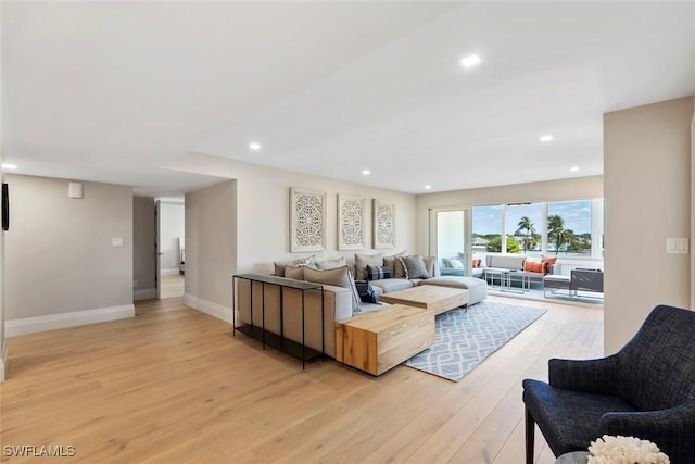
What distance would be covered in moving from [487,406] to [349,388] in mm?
1081

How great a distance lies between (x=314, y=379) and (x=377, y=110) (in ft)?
8.12

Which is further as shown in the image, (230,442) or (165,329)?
(165,329)

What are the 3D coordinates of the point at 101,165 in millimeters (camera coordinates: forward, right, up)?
(3539, -2882, 776)

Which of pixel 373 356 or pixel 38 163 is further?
pixel 38 163

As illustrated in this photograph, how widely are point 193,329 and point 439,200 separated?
6073 mm

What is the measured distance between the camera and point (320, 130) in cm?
319

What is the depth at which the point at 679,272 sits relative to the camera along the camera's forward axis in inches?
95.0

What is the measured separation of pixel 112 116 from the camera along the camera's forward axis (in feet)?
7.16

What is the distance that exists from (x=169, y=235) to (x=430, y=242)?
8530mm

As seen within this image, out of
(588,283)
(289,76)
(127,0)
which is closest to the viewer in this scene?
(127,0)

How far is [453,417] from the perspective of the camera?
2145 millimetres

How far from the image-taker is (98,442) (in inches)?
74.7

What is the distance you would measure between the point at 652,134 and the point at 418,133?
1.95 metres

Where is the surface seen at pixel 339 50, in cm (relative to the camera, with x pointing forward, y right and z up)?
(146, -4, 88)

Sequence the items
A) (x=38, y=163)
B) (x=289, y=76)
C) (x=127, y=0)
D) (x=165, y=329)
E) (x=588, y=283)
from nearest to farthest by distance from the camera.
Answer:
(x=127, y=0) < (x=289, y=76) < (x=38, y=163) < (x=165, y=329) < (x=588, y=283)

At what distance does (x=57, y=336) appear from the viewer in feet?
12.7

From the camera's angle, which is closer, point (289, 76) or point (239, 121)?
point (289, 76)

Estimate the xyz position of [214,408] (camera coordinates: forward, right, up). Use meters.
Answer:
(2.28, -1.00, -1.33)

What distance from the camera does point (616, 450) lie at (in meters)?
0.78

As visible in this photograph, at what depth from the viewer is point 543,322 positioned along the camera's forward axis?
4.49 meters

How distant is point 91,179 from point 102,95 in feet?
10.9

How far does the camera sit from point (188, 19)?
123 centimetres
